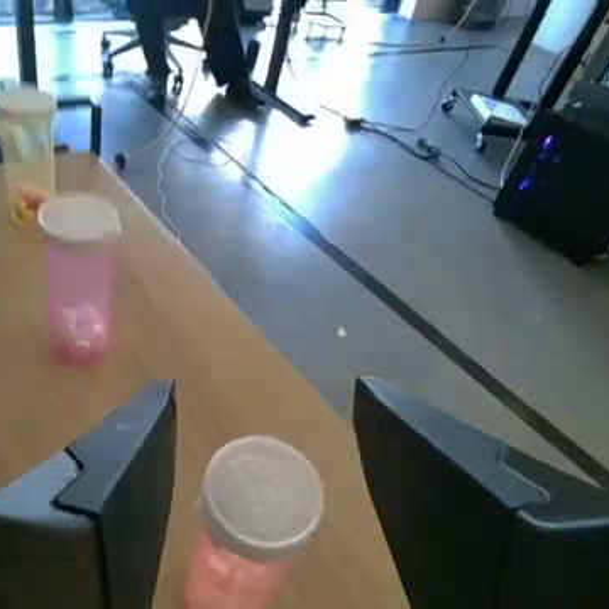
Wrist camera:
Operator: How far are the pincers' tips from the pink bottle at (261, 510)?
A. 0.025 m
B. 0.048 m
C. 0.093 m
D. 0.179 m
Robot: A.
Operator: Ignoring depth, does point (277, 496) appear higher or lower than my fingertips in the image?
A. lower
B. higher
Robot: A.
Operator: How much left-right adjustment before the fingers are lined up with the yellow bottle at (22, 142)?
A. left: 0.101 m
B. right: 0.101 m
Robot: A.
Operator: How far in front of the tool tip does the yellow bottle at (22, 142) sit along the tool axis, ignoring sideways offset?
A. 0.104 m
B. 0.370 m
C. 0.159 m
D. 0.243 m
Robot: C.
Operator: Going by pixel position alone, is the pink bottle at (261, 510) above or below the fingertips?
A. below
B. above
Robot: A.
